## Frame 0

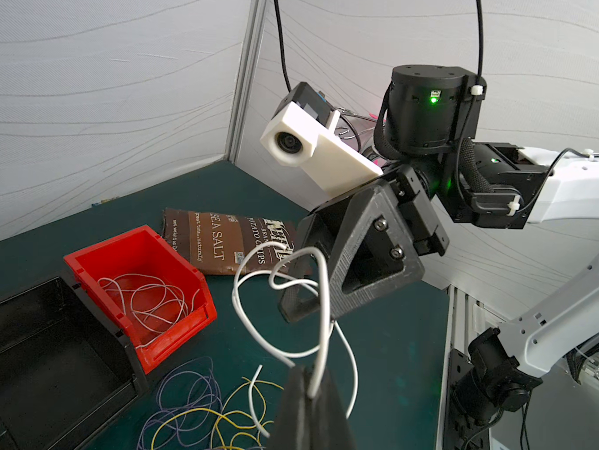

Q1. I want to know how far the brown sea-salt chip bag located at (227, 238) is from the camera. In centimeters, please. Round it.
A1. Around 60 centimeters.

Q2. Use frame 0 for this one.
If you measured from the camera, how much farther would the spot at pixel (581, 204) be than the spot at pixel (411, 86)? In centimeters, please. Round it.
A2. Estimated 4 centimeters.

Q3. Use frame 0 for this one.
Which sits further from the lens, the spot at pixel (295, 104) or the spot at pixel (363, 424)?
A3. The more distant is the spot at pixel (363, 424).

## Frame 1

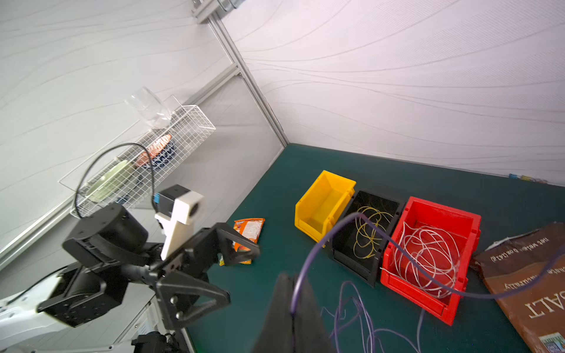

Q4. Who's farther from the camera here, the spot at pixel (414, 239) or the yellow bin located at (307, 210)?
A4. The yellow bin located at (307, 210) is the farther one.

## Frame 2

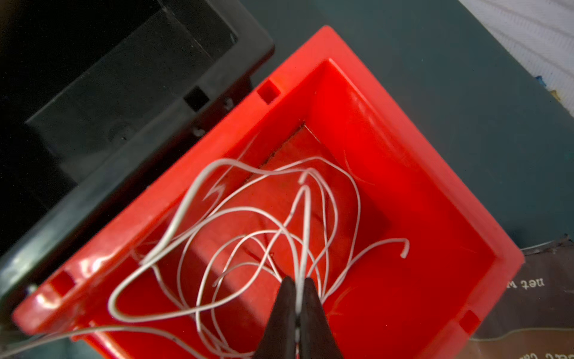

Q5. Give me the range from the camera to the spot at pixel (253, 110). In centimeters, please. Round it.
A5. I'd say 8 centimeters.

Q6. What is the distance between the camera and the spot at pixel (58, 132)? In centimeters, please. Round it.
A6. The spot at pixel (58, 132) sits about 14 centimeters away.

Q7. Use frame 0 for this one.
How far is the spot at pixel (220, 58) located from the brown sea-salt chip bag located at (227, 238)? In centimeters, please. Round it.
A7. roughly 43 centimeters

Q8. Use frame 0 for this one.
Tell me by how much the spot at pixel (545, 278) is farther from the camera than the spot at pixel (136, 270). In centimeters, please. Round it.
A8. The spot at pixel (545, 278) is farther by 14 centimeters.

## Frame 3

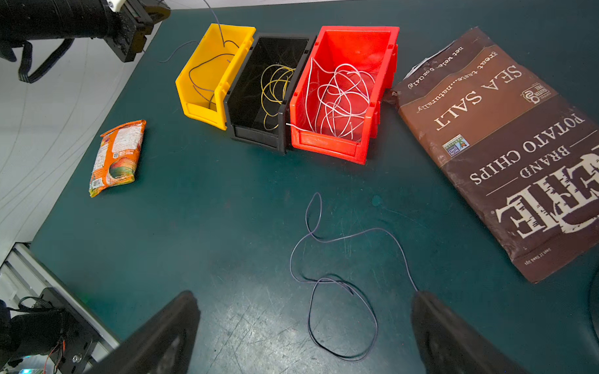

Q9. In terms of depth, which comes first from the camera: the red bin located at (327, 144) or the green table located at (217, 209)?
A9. Should be the red bin.

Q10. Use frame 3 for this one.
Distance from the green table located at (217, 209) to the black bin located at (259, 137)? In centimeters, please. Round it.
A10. Around 14 centimeters.

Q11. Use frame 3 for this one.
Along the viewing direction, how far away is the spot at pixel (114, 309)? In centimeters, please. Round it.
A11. About 41 centimeters from the camera.

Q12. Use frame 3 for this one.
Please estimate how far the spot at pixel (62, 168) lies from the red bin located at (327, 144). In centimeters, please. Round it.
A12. About 73 centimeters.

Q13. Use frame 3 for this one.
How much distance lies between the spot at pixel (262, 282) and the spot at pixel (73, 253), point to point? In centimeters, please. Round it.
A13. Just about 46 centimeters.

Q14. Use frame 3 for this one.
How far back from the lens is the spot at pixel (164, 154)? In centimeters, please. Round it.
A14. Close to 50 centimeters.

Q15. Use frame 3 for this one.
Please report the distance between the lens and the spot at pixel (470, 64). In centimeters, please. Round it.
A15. Maybe 32 centimeters.

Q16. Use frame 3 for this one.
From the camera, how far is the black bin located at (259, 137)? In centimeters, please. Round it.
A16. Roughly 38 centimeters.

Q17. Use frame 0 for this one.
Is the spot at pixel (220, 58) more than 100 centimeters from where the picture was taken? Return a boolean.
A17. False

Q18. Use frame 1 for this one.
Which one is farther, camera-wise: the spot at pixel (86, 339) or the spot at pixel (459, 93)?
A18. It would be the spot at pixel (86, 339).

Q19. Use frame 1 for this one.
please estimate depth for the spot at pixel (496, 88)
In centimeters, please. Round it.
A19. Maybe 39 centimeters.

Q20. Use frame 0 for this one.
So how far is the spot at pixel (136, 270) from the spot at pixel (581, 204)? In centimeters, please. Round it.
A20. The distance is about 59 centimeters.

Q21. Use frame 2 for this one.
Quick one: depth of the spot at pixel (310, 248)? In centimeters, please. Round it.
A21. I'd say 15 centimeters.

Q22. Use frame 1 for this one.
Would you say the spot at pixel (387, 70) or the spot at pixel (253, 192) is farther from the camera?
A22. That would be the spot at pixel (253, 192).

